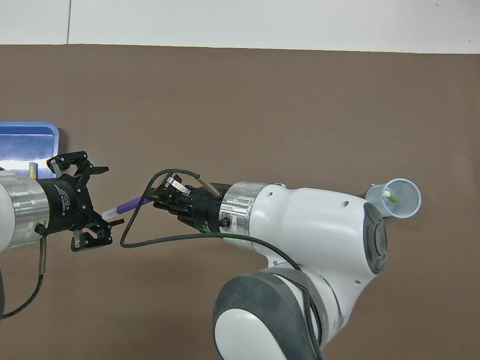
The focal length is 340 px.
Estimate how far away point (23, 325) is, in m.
0.819
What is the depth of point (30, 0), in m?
0.945
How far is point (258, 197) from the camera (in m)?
0.405
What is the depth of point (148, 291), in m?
0.843
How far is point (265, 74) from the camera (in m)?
0.929
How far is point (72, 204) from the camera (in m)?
0.463
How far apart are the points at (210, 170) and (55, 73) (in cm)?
49.4
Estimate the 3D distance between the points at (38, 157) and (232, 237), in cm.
67.1
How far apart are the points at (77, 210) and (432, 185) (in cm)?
86.3
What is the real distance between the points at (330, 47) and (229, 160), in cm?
42.1
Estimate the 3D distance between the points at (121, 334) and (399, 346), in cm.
66.9
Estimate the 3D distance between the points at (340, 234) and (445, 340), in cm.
74.1
